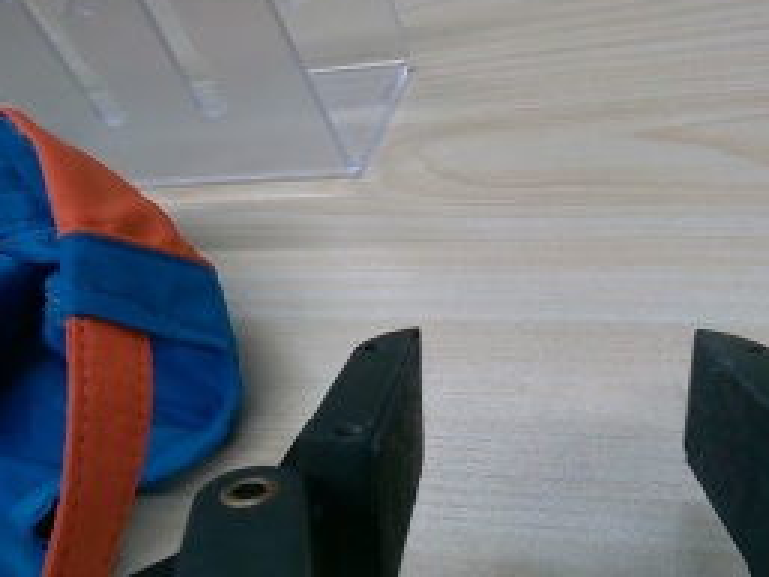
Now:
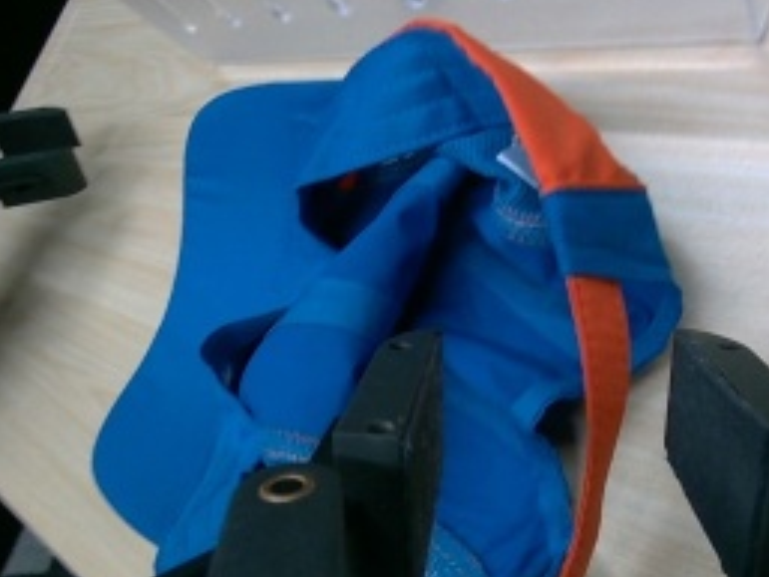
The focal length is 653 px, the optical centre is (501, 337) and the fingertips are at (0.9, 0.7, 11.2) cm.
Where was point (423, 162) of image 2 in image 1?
out of view
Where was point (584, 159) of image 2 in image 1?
[128, 221]
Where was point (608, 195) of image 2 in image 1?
[153, 256]
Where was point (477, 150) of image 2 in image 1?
[38, 240]
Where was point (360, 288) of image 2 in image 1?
out of view
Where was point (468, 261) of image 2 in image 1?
[36, 380]
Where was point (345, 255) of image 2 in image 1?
out of view
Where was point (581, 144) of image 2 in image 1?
[130, 210]
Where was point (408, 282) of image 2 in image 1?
out of view
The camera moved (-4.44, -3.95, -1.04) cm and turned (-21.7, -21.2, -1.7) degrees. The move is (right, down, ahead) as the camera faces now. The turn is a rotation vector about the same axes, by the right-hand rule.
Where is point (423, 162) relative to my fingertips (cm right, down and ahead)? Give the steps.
In image 1: out of view, so can't triangulate
Estimated depth ≈ 19.8 cm
Right of the camera = (x - centre x) · depth / focal length = (423 - 501) · 19.8 / 653 = -2.4 cm
Down from the camera = (y - centre y) · depth / focal length = (162 - 337) · 19.8 / 653 = -5.3 cm
From the fingertips = (right, down, depth) - fingertips = (-2.4, -5.3, 19.8) - (0.9, 0.7, 11.2) = (-3.3, -6.0, 8.6) cm
Would closing now pinch that exact spot? no
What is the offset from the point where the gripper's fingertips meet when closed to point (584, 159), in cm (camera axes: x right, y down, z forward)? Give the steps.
In image 1: (128, 221)
Lens distortion: small
Corrected for the turn = (128, 221) rotated by (21.7, 21.2, 1.7) degrees = (382, -41)
Disparity in x = 382 - 584 = -202 px
Pixels from centre = 382 - 501 = -119 px
Depth = (focal length · move right - pixels from centre · move ahead) / disparity = (653 · (-4.44) - (-119) · (-1.04)) / (-202) = (-2899.32 - 123.76) / (-202) = -3023.08 / (-202) = 15.0 cm
Right of the camera = (x - centre x) · depth / focal length = (584 - 501) · 15.0 / 653 = 1.9 cm
Down from the camera = (y - centre y) · depth / focal length = (159 - 337) · 15.0 / 653 = -4.1 cm
From the fingertips = (right, down, depth) - fingertips = (1.9, -4.1, 15.0) - (0.9, 0.7, 11.2) = (1.0, -4.8, 3.8) cm
Would closing now pinch that exact spot? no
